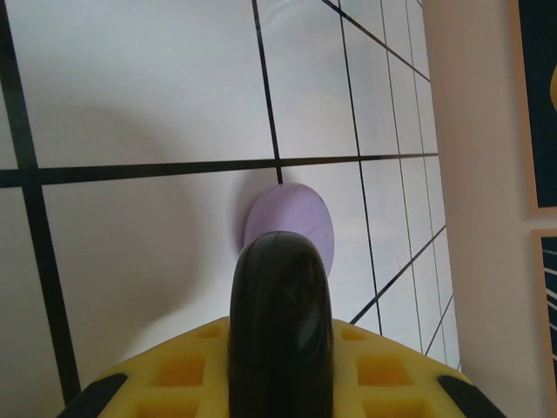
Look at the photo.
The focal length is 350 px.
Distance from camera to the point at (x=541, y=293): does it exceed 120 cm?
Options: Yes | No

No

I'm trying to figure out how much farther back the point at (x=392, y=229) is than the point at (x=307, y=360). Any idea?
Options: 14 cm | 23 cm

23 cm

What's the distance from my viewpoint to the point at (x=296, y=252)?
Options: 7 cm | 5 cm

7 cm

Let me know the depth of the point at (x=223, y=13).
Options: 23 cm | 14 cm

14 cm

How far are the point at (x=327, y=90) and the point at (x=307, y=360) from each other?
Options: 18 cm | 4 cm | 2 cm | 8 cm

18 cm

